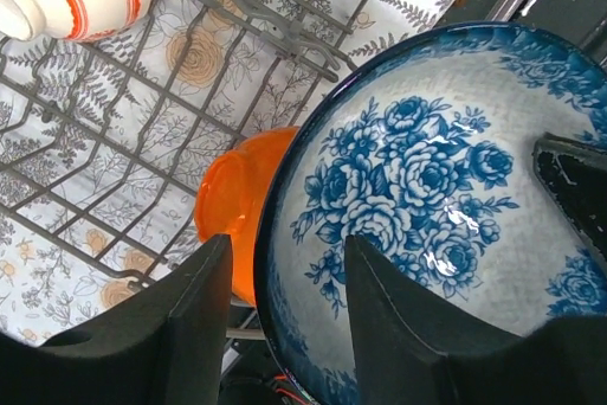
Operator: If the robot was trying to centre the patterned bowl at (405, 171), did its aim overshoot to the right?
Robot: no
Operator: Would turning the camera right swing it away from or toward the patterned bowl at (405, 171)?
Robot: toward
